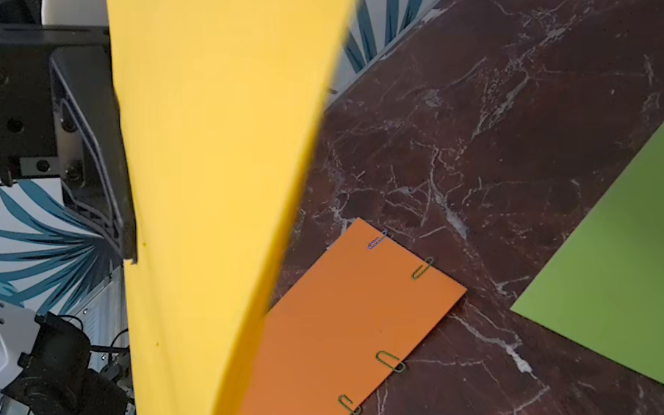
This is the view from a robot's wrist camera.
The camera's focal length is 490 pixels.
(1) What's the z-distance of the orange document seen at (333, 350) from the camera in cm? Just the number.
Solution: 42.7
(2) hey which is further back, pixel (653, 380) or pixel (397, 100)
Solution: pixel (397, 100)
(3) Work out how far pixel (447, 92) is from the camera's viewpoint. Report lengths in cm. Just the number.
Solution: 56.3
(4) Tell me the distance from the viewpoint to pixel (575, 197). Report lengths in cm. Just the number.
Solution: 40.6
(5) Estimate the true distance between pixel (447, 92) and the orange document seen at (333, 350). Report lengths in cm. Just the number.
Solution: 27.9
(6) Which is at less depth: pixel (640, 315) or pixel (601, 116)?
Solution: pixel (640, 315)
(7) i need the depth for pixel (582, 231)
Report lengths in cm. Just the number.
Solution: 38.6
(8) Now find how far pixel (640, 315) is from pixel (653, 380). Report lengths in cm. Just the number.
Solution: 3.6
